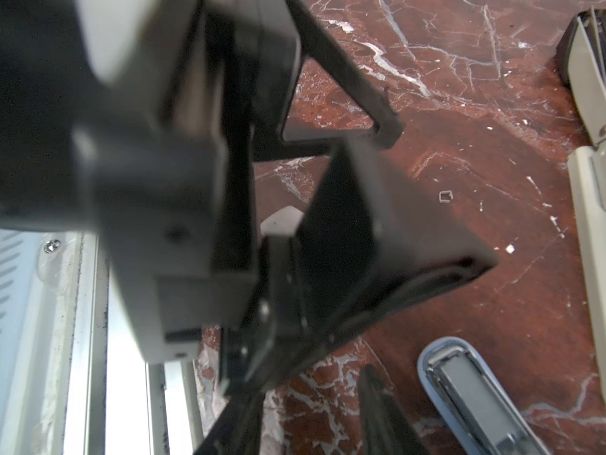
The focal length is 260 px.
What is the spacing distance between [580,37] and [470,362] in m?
0.255

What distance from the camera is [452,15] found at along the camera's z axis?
289 millimetres

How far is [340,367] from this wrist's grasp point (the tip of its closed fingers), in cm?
3.4

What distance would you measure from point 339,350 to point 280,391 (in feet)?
0.107

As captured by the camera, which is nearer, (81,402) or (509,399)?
(509,399)

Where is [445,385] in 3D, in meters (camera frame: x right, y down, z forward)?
(0.059, 0.061, 0.104)

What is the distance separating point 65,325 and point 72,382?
1.29 inches

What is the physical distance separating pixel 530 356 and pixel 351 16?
0.369m

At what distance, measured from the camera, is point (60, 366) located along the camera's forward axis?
0.456 feet

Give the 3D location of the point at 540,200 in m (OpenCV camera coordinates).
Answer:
(0.144, -0.016, 0.152)

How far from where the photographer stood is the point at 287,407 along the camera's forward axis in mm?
116

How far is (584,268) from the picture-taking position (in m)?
0.127

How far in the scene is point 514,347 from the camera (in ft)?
0.379

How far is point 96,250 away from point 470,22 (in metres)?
0.405

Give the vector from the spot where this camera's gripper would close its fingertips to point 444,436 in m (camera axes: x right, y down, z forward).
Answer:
(0.058, 0.030, 0.010)

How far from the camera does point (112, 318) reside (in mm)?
152

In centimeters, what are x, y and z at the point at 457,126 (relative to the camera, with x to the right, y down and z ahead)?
(11.9, -7.3, 19.5)

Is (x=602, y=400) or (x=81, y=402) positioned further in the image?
(x=81, y=402)

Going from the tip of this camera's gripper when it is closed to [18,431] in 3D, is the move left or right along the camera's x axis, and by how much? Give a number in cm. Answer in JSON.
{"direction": "left", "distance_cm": 13.8}

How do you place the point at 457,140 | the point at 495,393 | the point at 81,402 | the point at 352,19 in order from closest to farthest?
1. the point at 495,393
2. the point at 81,402
3. the point at 457,140
4. the point at 352,19

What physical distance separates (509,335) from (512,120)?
6.09 inches

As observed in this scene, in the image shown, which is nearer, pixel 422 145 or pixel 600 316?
pixel 600 316

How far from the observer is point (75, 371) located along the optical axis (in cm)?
13.8

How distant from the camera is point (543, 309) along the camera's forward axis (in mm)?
122

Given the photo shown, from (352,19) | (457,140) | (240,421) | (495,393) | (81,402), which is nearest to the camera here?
(240,421)

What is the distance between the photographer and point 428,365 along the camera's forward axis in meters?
0.113

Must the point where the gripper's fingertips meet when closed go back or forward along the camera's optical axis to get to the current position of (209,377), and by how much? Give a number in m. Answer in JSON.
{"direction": "forward", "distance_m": 0.034}
